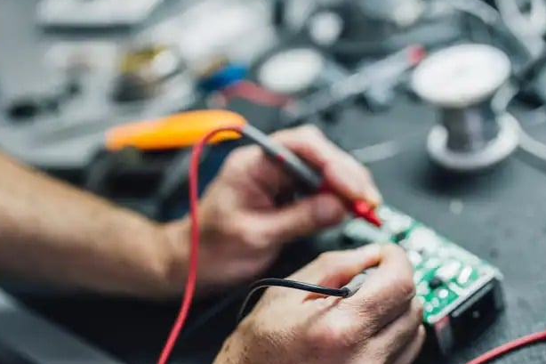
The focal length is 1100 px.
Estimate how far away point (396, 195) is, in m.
0.799
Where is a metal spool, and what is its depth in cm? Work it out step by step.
Location: (467, 106)
Endpoints: (457, 45), (477, 169)
Size in pixels = √((477 − 457)² + (169 − 45)²) = 126 px
Actual size ≈ 9.0 cm
Distance from the camera = focal length × actual size ÷ size in pixels = 1100 × 9.0 ÷ 126 = 78.6 cm
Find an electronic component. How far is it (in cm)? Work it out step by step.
Location: (438, 276)
Endpoints: (378, 214), (485, 324)
Size in pixels = √((485 − 378)² + (324 − 214)²) = 153 px
Actual size ≈ 9.4 cm
Distance from the camera = focal length × actual size ÷ size in pixels = 1100 × 9.4 ÷ 153 = 67.6 cm
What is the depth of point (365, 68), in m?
0.917
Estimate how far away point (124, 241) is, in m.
0.765
